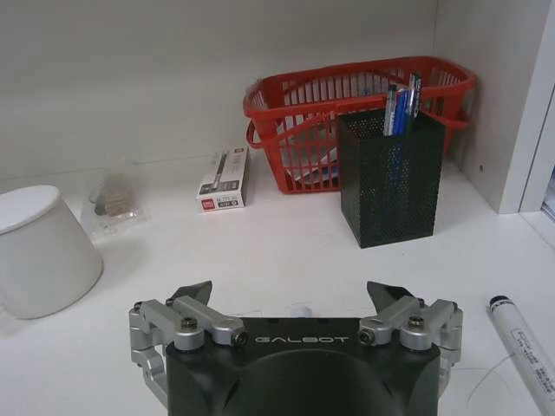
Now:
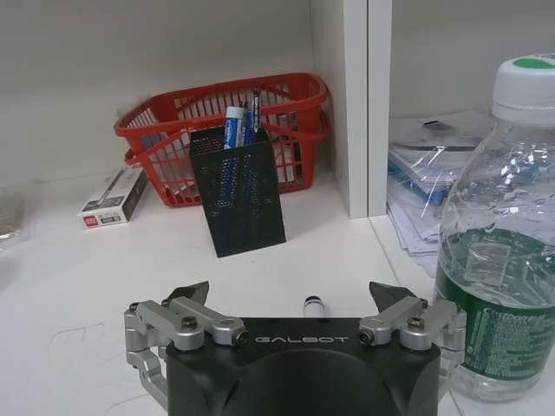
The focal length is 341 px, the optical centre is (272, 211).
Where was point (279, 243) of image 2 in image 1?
[426, 236]
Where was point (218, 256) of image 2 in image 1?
[361, 246]
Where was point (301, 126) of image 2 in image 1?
[445, 112]
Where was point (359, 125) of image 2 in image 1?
[537, 111]
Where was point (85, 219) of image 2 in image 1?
[202, 202]
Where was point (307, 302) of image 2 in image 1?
[497, 301]
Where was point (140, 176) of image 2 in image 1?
[247, 160]
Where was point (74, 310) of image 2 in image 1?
[220, 294]
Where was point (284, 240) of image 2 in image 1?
[431, 233]
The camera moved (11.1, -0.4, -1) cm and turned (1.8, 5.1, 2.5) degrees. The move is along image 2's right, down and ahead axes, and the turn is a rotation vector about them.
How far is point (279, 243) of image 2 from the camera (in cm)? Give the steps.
Same point in image 1: (426, 236)
Lens distortion: small
Without the rotation = (426, 236) rotated by (-1.8, -5.1, -2.5) degrees = (392, 240)
Disparity in x = 392 - 279 = 113 px
Pixels from centre = 392 - 272 = 120 px
Depth = (focal length · move right - pixels from centre · move ahead) / disparity = (341 · 11.1 - 120 · (-1)) / 113 = (3785.1 - (-120)) / 113 = 3905.1 / 113 = 34.6 cm
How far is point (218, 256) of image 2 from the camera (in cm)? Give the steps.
Same point in image 1: (361, 246)
Lens distortion: small
Without the rotation = (361, 246) rotated by (-1.8, -5.1, -2.5) degrees = (331, 253)
Disparity in x = 331 - 218 = 113 px
Pixels from centre = 331 - 272 = 59 px
Depth = (focal length · move right - pixels from centre · move ahead) / disparity = (341 · 11.1 - 59 · (-1)) / 113 = (3785.1 - (-59)) / 113 = 3844.1 / 113 = 34.0 cm
